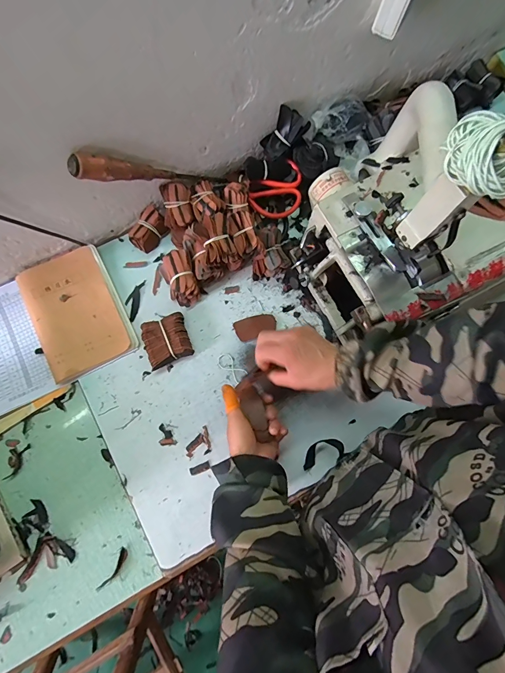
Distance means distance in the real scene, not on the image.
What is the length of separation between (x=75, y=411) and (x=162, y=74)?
498mm

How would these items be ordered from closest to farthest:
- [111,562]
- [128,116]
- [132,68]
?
1. [132,68]
2. [128,116]
3. [111,562]

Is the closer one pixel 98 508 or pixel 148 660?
pixel 98 508

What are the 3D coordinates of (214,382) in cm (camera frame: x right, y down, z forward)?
(-6.4, 7.6, 57.5)

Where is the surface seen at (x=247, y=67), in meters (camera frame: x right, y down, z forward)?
(-0.006, -0.361, 0.465)

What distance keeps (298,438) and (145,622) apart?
0.872 meters

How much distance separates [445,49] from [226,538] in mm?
880

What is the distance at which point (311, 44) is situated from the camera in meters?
0.482

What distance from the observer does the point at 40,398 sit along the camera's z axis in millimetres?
567

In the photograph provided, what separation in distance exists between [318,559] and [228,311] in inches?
15.12

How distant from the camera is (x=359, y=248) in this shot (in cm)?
47.9

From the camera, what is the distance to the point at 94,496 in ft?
1.771

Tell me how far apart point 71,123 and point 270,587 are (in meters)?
0.576

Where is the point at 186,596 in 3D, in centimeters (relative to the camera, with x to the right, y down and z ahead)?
(-21.9, 86.8, 115.8)

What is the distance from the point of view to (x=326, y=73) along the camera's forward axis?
540mm

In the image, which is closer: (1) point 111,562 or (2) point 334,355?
(2) point 334,355

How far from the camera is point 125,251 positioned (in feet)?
2.049

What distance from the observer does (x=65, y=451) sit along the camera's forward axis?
55.2 cm

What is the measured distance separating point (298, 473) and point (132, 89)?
571 mm

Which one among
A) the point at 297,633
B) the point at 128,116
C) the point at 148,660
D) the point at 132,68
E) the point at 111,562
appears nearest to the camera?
the point at 297,633

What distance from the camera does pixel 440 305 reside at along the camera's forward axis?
1.534ft

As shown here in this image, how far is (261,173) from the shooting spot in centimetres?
60.8

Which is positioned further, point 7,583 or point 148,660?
point 148,660
